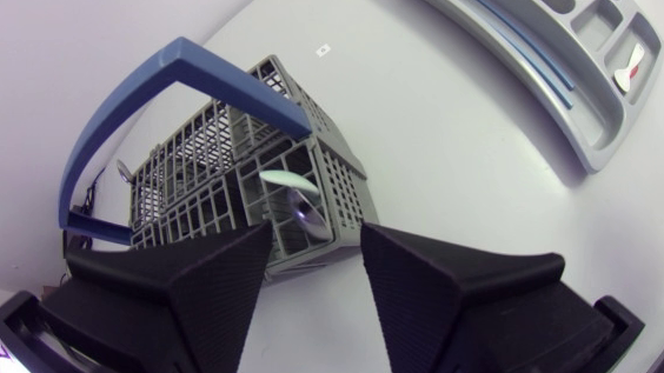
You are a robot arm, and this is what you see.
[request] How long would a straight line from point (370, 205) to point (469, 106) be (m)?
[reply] 0.136
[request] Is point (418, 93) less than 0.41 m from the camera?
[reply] yes
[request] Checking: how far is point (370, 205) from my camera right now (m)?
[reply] 0.228
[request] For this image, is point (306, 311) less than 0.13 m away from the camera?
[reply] no
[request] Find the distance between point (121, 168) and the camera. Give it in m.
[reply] 0.215
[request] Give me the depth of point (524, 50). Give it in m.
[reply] 0.204
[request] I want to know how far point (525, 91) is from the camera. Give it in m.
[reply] 0.202
